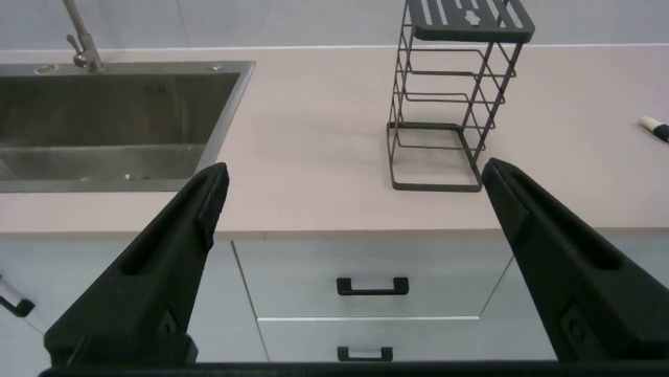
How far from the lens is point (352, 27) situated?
2.690 feet

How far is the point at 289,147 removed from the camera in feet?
1.69

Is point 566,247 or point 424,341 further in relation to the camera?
point 424,341

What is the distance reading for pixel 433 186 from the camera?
1.433 feet

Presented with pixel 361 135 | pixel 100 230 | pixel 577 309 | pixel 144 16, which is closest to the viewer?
pixel 577 309

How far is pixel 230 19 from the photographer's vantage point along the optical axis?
799 mm

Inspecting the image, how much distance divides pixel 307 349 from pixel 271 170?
36.4 centimetres

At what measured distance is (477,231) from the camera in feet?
1.30

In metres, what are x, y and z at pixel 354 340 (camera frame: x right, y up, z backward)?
(0.038, -0.265, -0.616)

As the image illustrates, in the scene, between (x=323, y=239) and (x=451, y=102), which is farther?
(x=451, y=102)

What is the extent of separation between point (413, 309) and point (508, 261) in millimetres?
165

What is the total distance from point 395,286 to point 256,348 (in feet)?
1.04

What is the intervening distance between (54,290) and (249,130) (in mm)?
372

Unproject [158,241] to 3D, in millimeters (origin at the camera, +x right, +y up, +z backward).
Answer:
(-47, -13, -92)

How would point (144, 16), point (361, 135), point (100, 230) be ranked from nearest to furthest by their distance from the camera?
point (100, 230) → point (361, 135) → point (144, 16)

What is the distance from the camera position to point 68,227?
40.0 centimetres

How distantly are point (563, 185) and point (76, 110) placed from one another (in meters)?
0.94

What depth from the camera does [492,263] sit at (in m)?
0.46

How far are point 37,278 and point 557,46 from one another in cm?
115.5

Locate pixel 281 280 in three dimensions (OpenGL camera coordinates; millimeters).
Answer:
(-73, -121, -480)

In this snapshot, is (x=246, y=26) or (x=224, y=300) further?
(x=246, y=26)

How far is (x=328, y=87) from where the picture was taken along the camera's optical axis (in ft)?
2.18

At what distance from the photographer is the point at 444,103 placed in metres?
0.62
